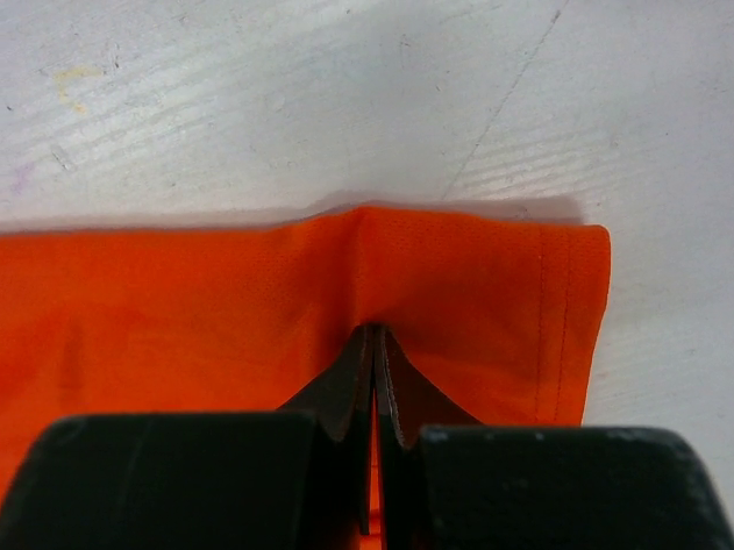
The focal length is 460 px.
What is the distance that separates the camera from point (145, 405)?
0.163 meters

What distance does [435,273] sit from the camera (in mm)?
134

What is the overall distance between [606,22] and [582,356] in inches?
3.66

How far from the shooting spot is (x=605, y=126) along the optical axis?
11.8 centimetres

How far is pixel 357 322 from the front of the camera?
0.472 ft

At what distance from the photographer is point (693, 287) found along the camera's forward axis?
0.444 ft

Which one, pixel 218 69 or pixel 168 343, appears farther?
pixel 168 343

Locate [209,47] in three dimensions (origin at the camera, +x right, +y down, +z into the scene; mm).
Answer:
(-40, -59, 118)

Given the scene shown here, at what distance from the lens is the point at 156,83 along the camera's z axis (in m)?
0.123

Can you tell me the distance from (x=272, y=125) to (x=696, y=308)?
0.138 meters

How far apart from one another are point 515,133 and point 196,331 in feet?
0.375

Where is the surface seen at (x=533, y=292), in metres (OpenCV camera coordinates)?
(0.049, 0.005, 0.134)

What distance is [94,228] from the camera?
143mm

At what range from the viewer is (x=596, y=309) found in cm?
13.5

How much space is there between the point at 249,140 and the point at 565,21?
8.6cm

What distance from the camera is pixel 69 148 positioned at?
133mm

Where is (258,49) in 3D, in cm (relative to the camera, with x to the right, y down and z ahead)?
(-2.8, -5.8, 11.8)

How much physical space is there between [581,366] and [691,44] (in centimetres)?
9.2

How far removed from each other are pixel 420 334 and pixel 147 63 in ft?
0.353

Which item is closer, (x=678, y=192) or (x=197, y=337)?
(x=678, y=192)

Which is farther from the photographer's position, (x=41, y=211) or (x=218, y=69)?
(x=41, y=211)
